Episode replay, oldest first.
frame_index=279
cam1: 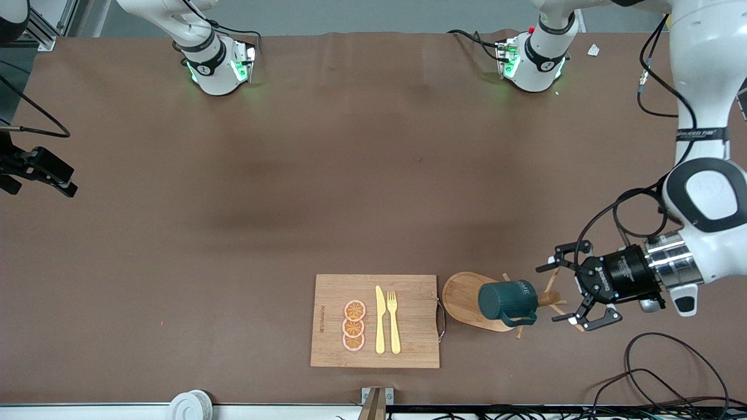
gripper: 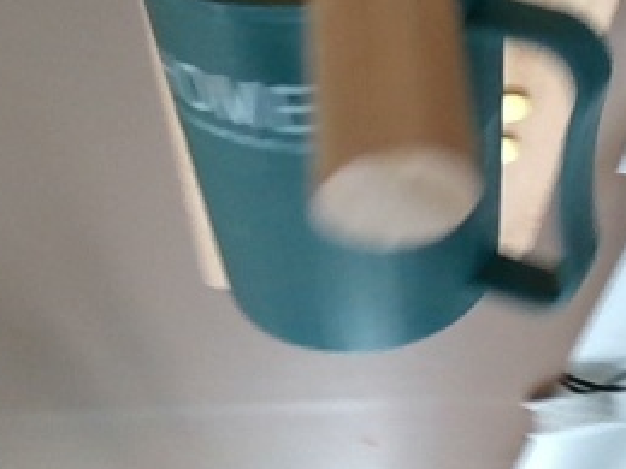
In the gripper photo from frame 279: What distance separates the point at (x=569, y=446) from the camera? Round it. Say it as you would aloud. One hundred twelve centimetres.
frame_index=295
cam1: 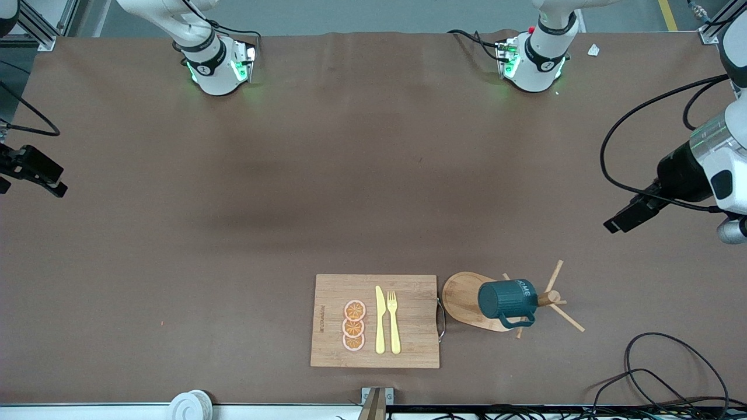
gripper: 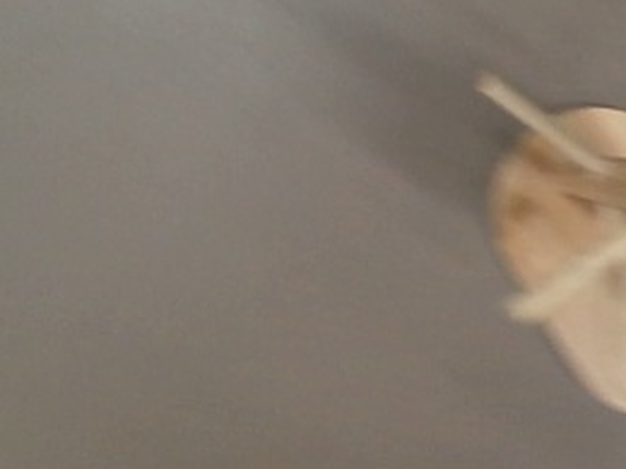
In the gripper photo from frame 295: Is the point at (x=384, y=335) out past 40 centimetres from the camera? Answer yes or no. Yes.
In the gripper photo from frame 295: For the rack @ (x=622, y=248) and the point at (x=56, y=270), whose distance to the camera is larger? The point at (x=56, y=270).
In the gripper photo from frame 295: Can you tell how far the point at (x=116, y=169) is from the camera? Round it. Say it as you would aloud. Fifty-nine centimetres.
